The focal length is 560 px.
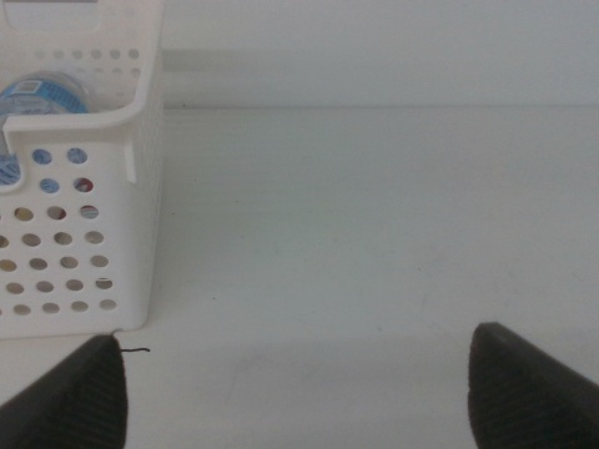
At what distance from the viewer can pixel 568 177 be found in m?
0.527

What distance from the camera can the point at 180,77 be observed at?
1.973ft

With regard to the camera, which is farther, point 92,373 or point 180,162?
point 180,162

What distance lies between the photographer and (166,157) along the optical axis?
53.2 cm

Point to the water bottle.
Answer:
[28,102]

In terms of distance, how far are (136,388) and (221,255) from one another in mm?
128

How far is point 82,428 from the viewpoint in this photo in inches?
3.70

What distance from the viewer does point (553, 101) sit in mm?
671

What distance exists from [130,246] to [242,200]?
0.625ft

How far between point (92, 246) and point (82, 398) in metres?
0.203

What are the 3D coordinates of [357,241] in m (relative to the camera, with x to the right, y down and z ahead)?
(0.044, 0.013, 0.433)

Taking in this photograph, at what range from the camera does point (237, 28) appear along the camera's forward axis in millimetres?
579

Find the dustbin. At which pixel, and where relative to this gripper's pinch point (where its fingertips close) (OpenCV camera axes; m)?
[117,187], offset (-0.087, -0.049, 0.148)

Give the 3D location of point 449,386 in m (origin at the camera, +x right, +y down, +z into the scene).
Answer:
(0.084, 0.091, 0.321)

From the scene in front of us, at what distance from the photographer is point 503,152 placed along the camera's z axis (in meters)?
0.569

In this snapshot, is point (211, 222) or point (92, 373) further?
point (211, 222)

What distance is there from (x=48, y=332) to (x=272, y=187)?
0.230m

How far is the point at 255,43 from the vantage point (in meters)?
0.591

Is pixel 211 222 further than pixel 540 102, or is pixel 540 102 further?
pixel 540 102
